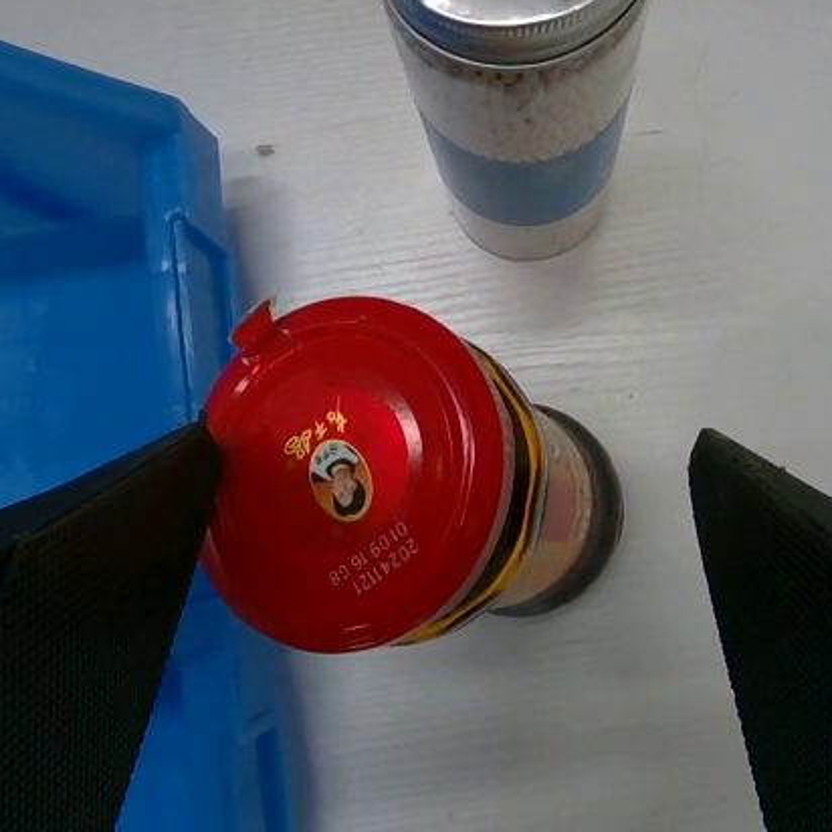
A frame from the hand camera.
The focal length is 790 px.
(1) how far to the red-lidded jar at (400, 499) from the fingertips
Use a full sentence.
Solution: The gap between the jaw tips and the red-lidded jar at (400, 499) is about 0.017 meters.
